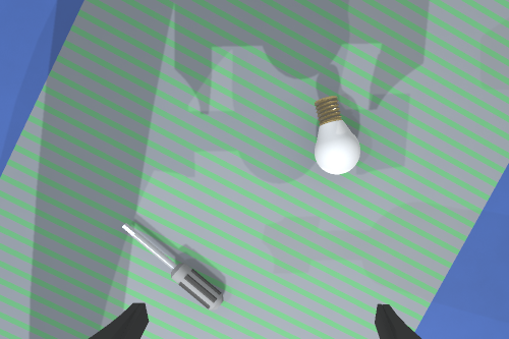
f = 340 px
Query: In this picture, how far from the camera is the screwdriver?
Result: 246mm
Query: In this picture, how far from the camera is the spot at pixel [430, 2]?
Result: 252mm
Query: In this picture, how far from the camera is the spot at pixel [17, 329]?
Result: 259mm
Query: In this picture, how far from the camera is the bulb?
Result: 227mm
